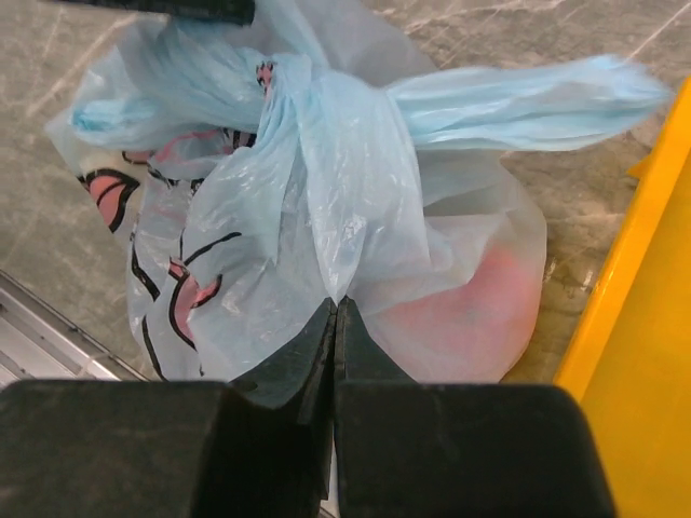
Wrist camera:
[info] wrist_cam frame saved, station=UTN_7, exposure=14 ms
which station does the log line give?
UTN_7

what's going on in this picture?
a black gripper is reaching over a thin, pale blue and white plastic bag on a grey-brown marbled surface, with something yellow along the right side.

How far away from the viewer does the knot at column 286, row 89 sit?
It's about 151 millimetres away.

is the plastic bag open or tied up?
tied up

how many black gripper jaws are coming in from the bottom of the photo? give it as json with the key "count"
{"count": 2}

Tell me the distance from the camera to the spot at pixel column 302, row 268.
153 millimetres from the camera.

